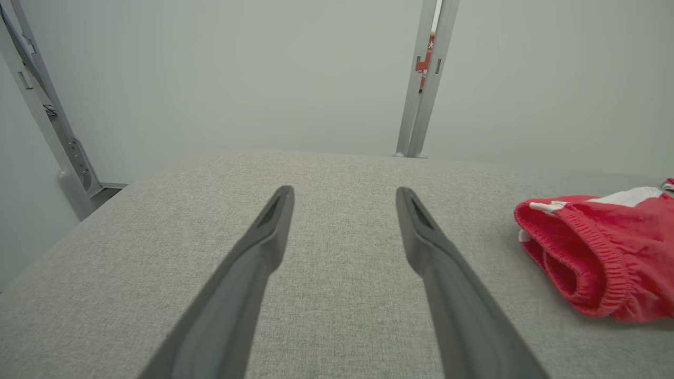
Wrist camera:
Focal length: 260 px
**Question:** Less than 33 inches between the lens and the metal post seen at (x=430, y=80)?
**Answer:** yep

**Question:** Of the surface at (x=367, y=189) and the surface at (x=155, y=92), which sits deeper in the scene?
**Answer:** the surface at (x=155, y=92)

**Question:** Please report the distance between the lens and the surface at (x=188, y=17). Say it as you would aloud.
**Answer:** twenty-three inches

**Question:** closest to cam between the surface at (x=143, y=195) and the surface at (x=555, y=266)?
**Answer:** the surface at (x=555, y=266)

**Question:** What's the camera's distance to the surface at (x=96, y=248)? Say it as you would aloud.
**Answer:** ten inches

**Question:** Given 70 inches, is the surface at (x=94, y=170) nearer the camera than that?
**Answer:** yep

